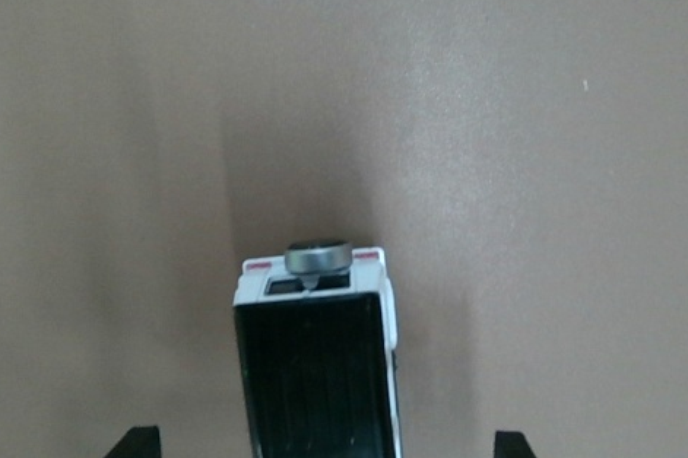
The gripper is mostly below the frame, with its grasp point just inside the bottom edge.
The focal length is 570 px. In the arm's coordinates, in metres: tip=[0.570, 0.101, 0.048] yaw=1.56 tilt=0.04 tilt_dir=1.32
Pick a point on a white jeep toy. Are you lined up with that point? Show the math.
White jeep toy: at (313, 307)
Going straight down, the gripper lands at: (333, 432)
Offset right in the picture ≈ -0.005 m
Offset up in the picture ≈ 0.039 m
Picture right, in the arm's axes = (cos(yaw), sin(yaw)) = (cos(1.56), sin(1.56)) = (0.011, 1.000)
Picture up, in the arm's axes = (-sin(yaw), cos(yaw)) = (-1.000, 0.011)
Move = offset right * picture right + offset up * picture up = -0.005 * (0.011, 1.000) + 0.039 * (-1.000, 0.011) = (-0.039, -0.005) m
New position = tip + move = (0.570, 0.101) + (-0.039, -0.005) = (0.531, 0.096) m
Distance to move = sqrt((-0.039)^2 + (-0.005)^2) = 0.039 m
Lined up (within 0.02 m)? 0.039 >= 0.02, so no
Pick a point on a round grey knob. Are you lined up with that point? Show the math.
Round grey knob: at (313, 255)
Going straight down, the gripper lands at: (333, 432)
Offset right in the picture ≈ -0.006 m
Offset up in the picture ≈ 0.052 m
Picture right, in the arm's axes = (cos(yaw), sin(yaw)) = (cos(1.56), sin(1.56)) = (0.011, 1.000)
Picture up, in the arm's axes = (-sin(yaw), cos(yaw)) = (-1.000, 0.011)
Move = offset right * picture right + offset up * picture up = -0.006 * (0.011, 1.000) + 0.052 * (-1.000, 0.011) = (-0.052, -0.005) m
New position = tip + move = (0.570, 0.101) + (-0.052, -0.005) = (0.518, 0.096) m
Distance to move = sqrt((-0.052)^2 + (-0.005)^2) = 0.052 m
Lined up (within 0.02 m)? 0.052 >= 0.02, so no
